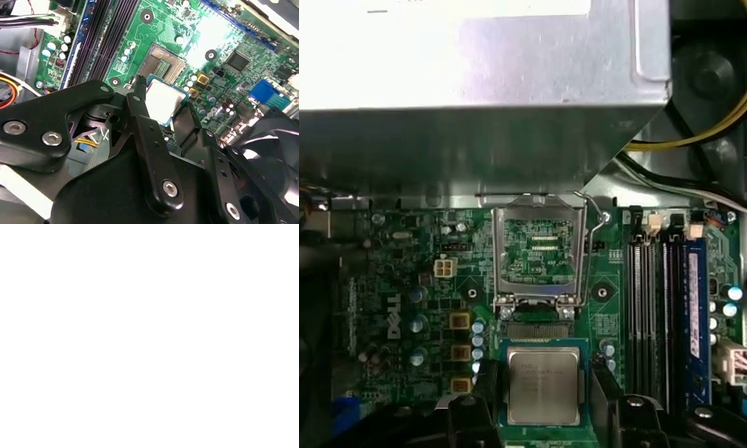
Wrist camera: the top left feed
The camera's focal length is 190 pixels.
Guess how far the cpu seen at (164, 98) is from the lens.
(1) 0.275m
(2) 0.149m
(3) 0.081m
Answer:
(2) 0.149m
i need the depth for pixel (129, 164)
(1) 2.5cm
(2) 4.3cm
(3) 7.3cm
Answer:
(3) 7.3cm
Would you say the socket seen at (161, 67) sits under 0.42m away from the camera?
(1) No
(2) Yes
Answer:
(2) Yes
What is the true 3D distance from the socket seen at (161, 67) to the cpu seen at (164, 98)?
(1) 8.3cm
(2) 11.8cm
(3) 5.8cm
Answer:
(3) 5.8cm
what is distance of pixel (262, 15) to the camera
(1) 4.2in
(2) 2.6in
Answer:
(1) 4.2in
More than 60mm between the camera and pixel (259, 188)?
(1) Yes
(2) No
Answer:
(1) Yes
